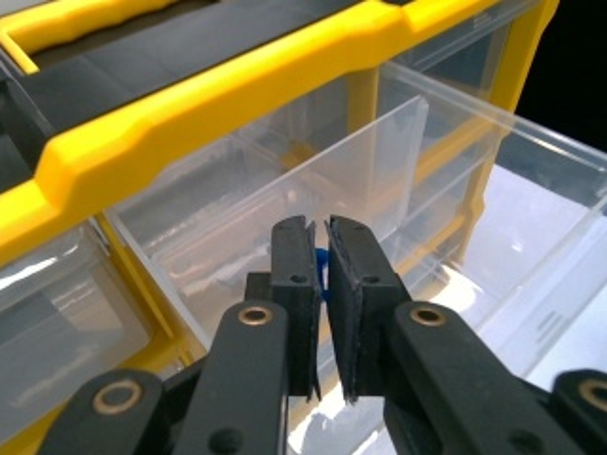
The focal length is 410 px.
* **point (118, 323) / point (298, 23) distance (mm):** 129
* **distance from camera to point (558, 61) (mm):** 949
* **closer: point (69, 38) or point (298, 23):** point (298, 23)
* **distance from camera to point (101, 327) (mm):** 148
